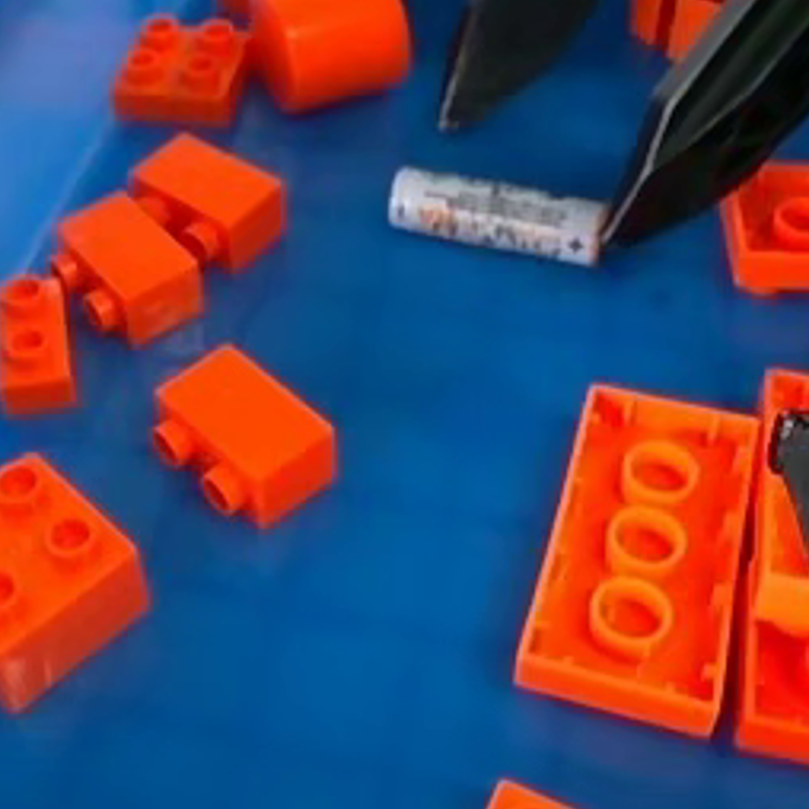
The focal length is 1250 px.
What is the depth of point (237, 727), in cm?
19.9
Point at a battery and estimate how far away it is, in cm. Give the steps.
Location: (492, 211)
Endpoints: (391, 196), (601, 235)
Size in pixels = sqrt((601 - 391)^2 + (235 - 196)^2) = 214 px
Physical size ≈ 4.4 cm
Depth = focal length * physical size / size in pixels = 1250 * 4.4 / 214 = 25.7 cm
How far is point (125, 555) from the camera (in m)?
0.203
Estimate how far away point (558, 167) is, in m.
0.283
